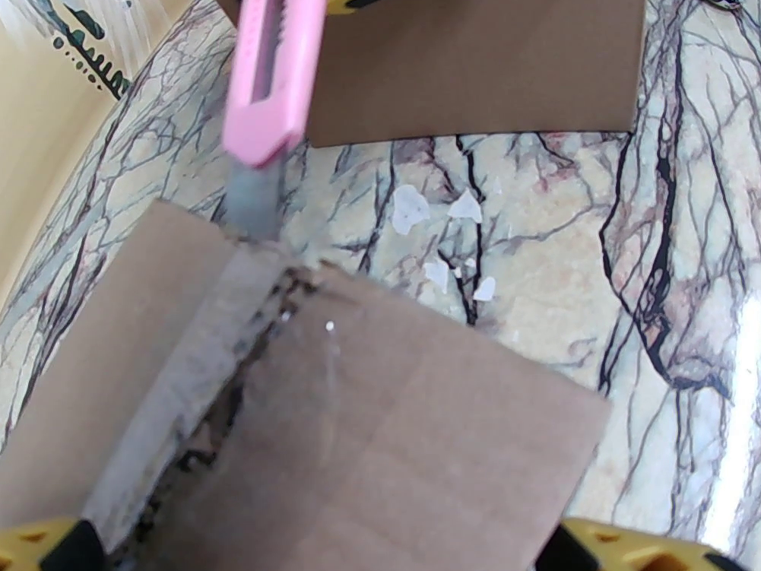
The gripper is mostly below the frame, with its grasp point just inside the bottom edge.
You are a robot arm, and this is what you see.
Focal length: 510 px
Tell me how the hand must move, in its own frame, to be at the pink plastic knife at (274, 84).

Left 0.3 cm, up 7.8 cm, forward 7.2 cm.

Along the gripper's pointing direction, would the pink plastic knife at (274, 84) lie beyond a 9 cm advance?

No.

